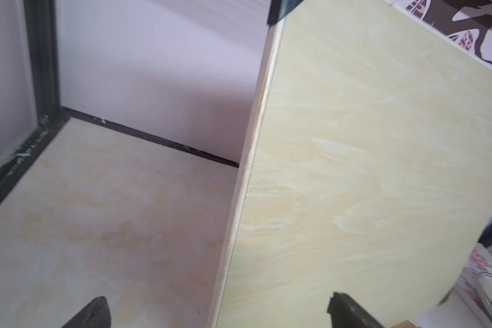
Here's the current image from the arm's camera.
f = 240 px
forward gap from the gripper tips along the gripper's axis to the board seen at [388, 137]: 11 cm
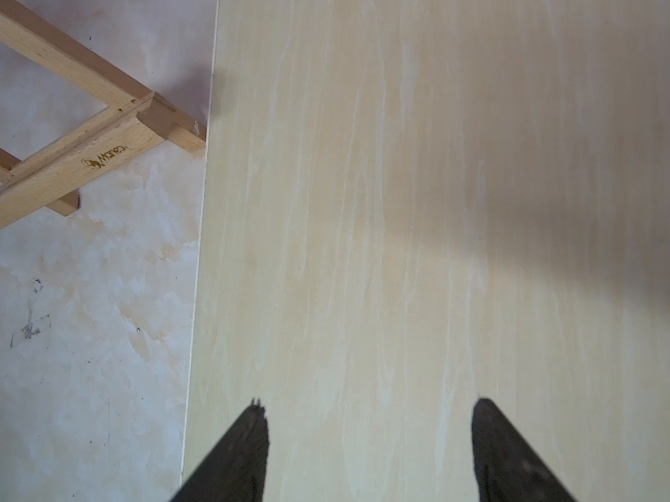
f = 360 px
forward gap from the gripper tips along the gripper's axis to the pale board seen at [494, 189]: 11 cm
